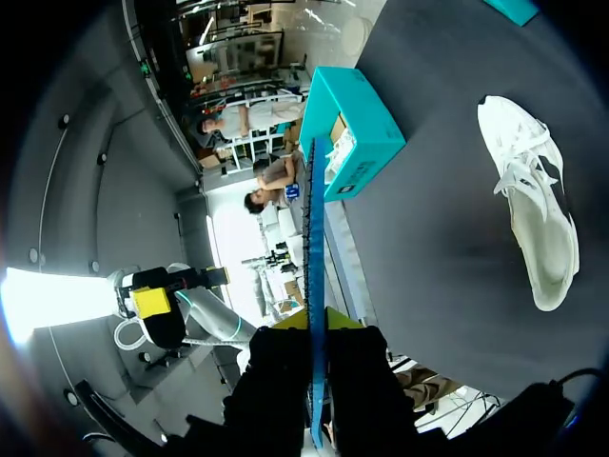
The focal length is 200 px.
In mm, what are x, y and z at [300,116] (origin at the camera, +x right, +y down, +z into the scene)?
(-239, -1469, 2184)

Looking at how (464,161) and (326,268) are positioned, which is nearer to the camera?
(464,161)

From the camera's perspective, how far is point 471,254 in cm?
30.9

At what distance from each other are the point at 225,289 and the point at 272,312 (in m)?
3.538

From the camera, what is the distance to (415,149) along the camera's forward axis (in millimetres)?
387

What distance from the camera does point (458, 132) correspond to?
264 mm

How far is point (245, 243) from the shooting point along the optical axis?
4475 mm

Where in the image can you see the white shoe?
[533, 209]

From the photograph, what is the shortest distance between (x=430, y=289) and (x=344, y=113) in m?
0.475

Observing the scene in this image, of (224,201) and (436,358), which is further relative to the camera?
(224,201)

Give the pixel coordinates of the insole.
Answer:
(314,248)

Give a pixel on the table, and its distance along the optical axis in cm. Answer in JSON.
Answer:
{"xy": [429, 239], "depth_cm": 42.4}

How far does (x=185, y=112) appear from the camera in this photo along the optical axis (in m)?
2.406

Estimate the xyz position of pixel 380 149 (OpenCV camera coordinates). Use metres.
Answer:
(0.140, -0.194, 0.416)

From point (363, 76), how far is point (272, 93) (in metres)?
3.029

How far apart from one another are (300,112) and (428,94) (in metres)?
2.248

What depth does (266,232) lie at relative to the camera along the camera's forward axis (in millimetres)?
3989

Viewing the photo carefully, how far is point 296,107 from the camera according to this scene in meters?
2.087

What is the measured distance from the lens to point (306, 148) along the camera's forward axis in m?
0.748

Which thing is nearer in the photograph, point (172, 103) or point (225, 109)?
point (225, 109)
